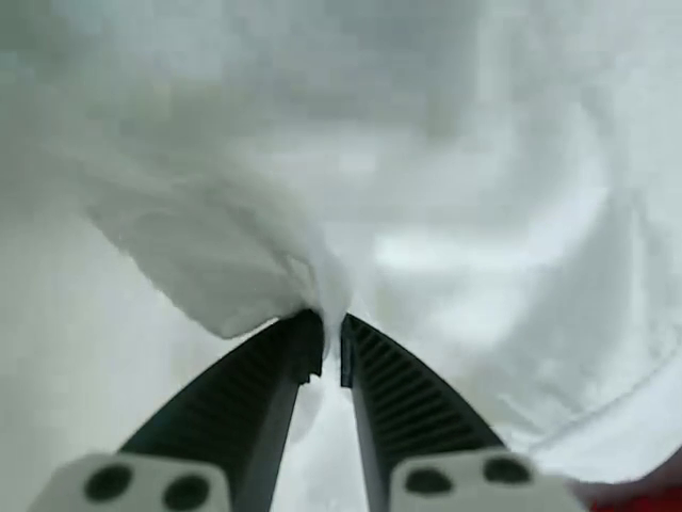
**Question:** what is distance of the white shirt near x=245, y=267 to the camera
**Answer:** 5.6 inches

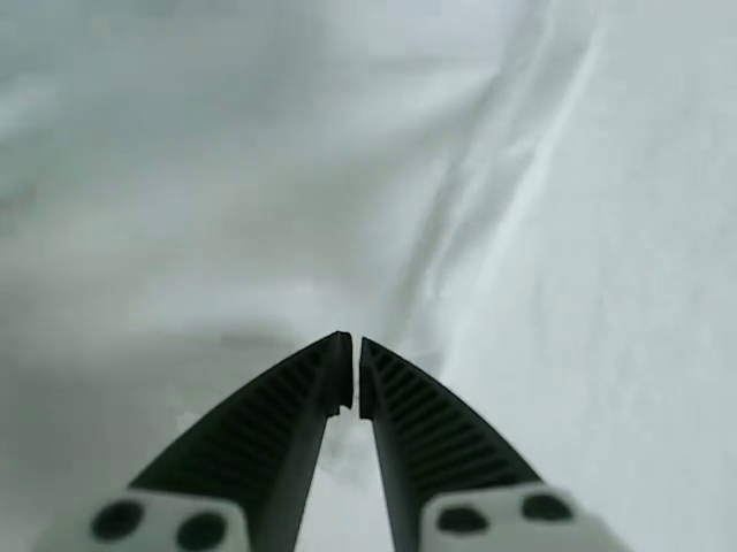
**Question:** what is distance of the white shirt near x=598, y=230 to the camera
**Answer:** 6.4 inches

